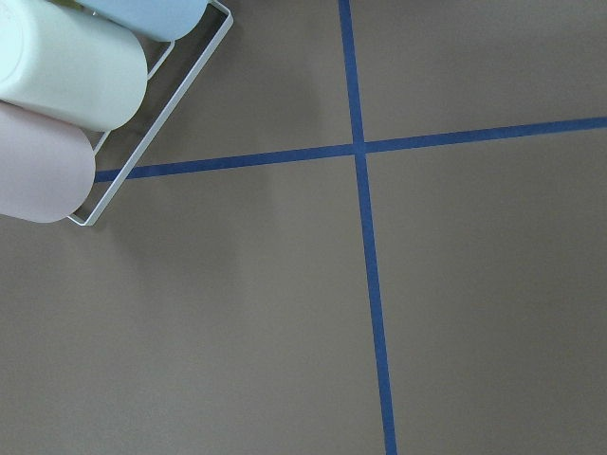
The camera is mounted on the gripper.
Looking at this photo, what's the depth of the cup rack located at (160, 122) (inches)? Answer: It's 15.4 in away.
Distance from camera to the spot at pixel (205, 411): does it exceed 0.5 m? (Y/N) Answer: N.
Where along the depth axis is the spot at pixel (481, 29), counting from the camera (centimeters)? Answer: 38.9 cm, roughly.
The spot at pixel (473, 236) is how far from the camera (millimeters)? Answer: 390 mm.
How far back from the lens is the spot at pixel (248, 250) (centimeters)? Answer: I'd estimate 39.5 cm.
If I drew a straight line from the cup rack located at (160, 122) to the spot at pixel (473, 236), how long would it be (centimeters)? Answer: Around 29.5 cm, point to point.
